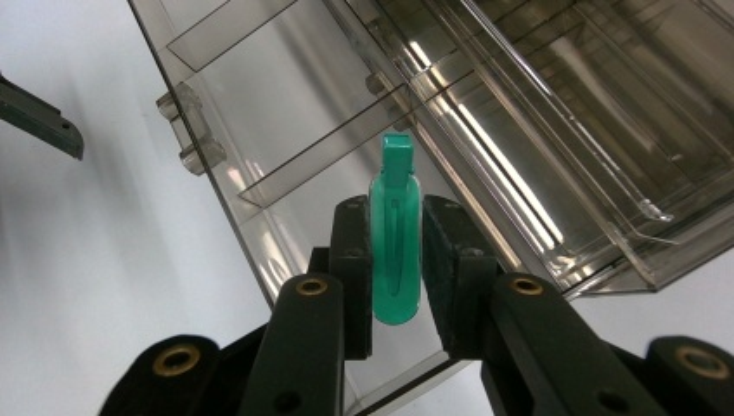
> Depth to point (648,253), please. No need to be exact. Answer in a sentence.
The estimated depth of point (648,253) from the camera is 0.08 m.
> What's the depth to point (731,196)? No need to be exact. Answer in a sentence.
Point (731,196) lies at roughly 0.08 m from the camera.
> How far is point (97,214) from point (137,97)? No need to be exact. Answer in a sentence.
The estimated distance from point (137,97) to point (97,214) is 0.08 m.
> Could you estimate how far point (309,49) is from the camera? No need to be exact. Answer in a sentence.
By my estimate, point (309,49) is 0.23 m from the camera.
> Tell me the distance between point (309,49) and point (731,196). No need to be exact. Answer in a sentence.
The straight-line distance between point (309,49) and point (731,196) is 0.21 m.
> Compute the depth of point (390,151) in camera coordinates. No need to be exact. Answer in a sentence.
The estimated depth of point (390,151) from the camera is 0.09 m.
